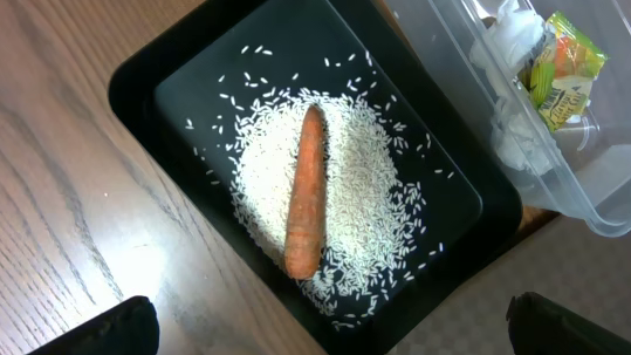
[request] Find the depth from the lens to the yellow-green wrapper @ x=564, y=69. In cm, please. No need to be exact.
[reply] 28
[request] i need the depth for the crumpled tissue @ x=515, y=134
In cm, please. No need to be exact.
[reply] 26
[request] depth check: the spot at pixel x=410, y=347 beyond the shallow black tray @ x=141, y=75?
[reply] yes
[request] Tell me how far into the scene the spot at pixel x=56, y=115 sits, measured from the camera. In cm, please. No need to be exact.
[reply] 28
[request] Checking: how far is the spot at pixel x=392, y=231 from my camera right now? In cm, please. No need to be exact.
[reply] 31
